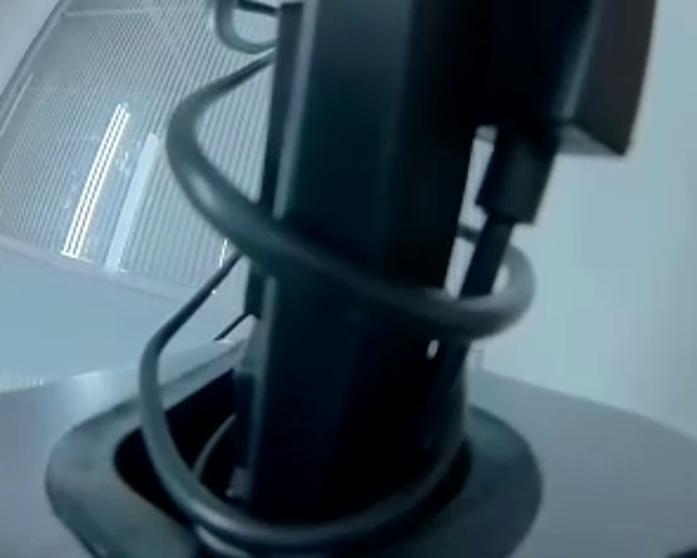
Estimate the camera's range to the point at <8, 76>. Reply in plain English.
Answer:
The camera is 77.8 centimeters from the point at <8, 76>.
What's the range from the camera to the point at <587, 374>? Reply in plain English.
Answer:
It's about 72.5 centimeters away.
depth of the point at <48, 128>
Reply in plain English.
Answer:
Maybe 80.6 centimeters.
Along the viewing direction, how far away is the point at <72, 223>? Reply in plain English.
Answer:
Somewhere near 78.6 centimeters.
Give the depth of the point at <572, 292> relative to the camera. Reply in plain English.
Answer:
Its depth is about 74.4 centimeters.
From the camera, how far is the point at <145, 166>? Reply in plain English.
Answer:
Somewhere near 81.0 centimeters.
